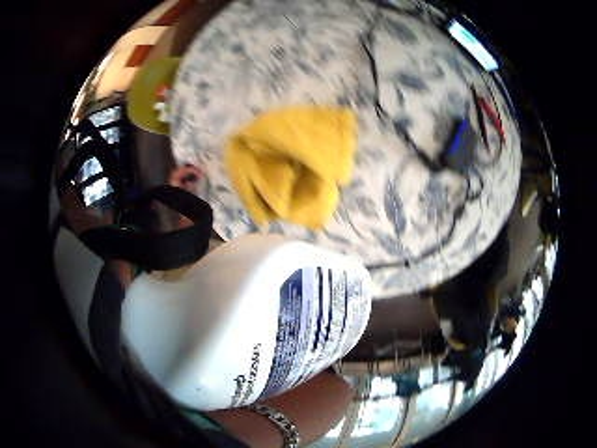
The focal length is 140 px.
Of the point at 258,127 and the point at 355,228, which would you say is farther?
the point at 355,228

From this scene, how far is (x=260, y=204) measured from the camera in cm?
20.0

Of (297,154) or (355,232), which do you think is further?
(355,232)

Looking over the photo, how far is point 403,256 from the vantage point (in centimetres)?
21.4

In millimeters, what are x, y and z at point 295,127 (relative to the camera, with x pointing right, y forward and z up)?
(-9, 150, 104)

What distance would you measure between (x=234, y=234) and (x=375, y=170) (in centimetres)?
29.6

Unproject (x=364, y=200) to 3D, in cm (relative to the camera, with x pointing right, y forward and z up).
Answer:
(9.3, 20.3, 2.3)

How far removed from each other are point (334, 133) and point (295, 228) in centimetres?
16.6

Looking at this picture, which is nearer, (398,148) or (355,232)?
(398,148)

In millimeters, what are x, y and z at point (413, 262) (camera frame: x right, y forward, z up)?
(205, 211, -87)

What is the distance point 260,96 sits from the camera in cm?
17.6

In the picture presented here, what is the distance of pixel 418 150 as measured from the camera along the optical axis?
14.7 cm

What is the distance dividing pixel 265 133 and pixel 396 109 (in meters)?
0.178

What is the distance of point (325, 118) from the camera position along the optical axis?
0.150 meters

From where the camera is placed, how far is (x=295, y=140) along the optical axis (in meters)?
0.152

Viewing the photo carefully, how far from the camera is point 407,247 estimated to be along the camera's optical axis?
0.675 ft

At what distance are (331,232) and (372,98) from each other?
21.7 cm

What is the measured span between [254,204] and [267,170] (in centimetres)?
5.4

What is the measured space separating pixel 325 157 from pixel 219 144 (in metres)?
0.211

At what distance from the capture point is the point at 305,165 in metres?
0.168

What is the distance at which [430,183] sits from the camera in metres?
0.159
